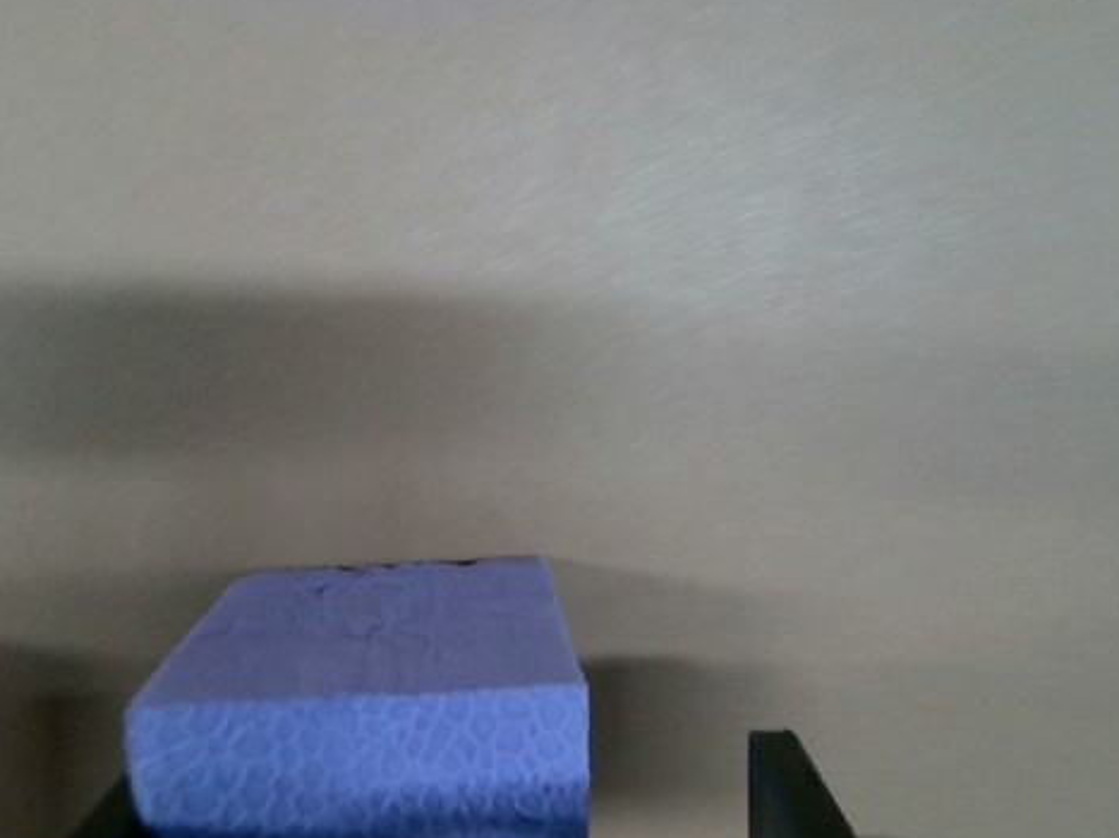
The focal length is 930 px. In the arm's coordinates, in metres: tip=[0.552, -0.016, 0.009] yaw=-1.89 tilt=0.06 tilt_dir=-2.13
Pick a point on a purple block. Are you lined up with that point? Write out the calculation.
Purple block: pixel (363, 776)
Spot straight below the gripper: (478, 745)
Error right in the image ≈ -0.015 m
Error up in the image ≈ 0.019 m (as if seen from straight overhead; perspective puts the point's pixel below the landing spot)
Image right, in the arm's axes = (cos(yaw), sin(yaw)) = (cos(-1.89), sin(-1.89)) = (-0.314, -0.949)
Image up, in the arm's axes = (-sin(yaw), cos(yaw)) = (0.949, -0.314)
Move = error right × image right + error up × image up = -0.015 × (-0.314, -0.949) + 0.019 × (0.949, -0.314) = (0.023, 0.008) m
New position = tip + move = (0.552, -0.016) + (0.023, 0.008) = (0.575, -0.008) m
Length of the move = √(0.023² + 0.008²) = 0.024 m
Lined up (within 0.02 m)? 0.024 ≥ 0.02, so no
